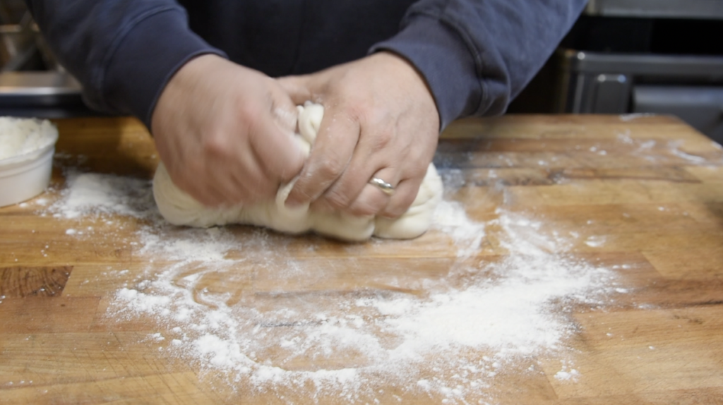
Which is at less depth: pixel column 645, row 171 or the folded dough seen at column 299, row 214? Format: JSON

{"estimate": "folded dough seen at column 299, row 214"}

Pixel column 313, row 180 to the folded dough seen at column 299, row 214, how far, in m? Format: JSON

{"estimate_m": 0.044}

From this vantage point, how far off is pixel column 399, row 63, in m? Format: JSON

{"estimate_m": 0.623}

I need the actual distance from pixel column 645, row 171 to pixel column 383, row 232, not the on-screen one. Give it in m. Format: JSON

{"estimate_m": 0.336}

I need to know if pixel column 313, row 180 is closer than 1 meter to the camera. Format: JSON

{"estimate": true}

